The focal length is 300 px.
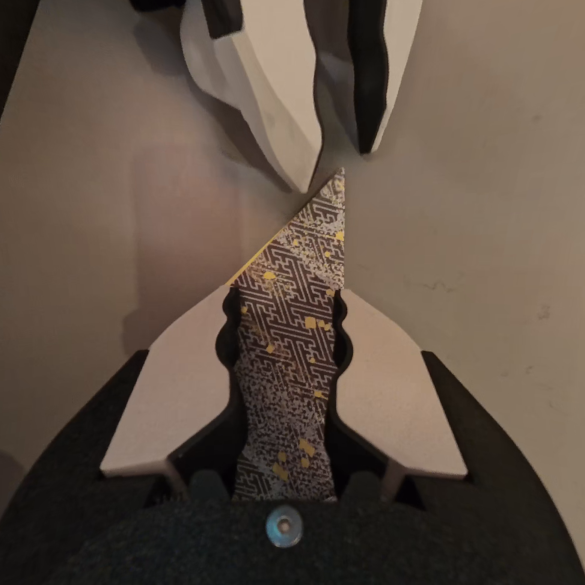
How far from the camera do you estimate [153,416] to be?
0.07 metres

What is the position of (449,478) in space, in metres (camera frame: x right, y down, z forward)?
(0.031, 0.037, 0.058)

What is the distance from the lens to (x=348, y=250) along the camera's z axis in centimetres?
14.9

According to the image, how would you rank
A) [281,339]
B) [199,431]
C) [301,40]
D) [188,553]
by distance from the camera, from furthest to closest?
[281,339] > [301,40] > [199,431] > [188,553]

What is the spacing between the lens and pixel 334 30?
156 mm

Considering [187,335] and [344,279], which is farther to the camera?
[344,279]

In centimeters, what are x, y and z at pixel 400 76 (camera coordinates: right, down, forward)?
(4.2, -8.4, 12.6)

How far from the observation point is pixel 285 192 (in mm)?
150

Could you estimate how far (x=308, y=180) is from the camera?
125 mm

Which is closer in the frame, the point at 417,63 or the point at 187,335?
the point at 187,335

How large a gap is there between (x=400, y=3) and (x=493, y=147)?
0.08 metres

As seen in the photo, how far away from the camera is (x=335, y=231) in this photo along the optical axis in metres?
0.15

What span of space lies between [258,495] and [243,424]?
0.290 ft

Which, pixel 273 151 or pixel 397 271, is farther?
pixel 397 271

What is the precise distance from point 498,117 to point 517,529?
0.17m

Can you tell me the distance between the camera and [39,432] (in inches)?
5.43

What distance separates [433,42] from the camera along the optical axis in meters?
0.16

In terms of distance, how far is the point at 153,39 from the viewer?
154 millimetres

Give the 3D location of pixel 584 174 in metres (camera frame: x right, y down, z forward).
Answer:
(0.142, -0.056, 0.154)

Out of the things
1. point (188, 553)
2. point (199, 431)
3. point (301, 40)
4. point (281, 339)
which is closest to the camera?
point (188, 553)

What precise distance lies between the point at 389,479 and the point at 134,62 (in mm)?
199

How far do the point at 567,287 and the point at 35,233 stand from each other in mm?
258

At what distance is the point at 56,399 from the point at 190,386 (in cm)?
11.1
